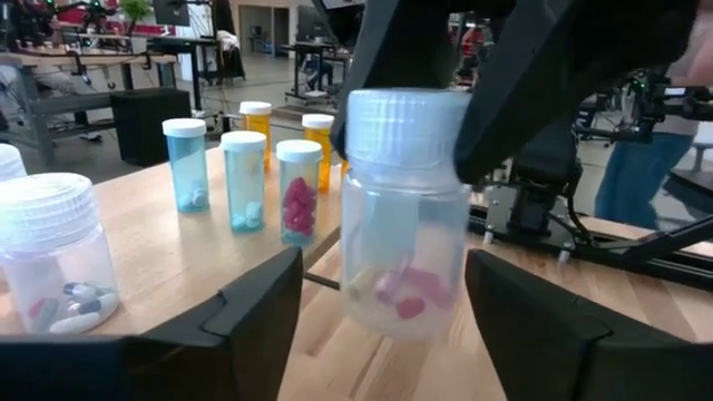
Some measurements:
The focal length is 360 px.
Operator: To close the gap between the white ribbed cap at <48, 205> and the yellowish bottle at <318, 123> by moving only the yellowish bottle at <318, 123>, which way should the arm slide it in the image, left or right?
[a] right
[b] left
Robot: b
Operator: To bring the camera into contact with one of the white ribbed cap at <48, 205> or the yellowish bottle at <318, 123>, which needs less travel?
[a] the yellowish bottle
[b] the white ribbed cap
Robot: b
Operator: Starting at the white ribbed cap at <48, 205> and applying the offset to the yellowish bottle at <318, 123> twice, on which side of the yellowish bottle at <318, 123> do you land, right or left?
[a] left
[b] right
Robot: b
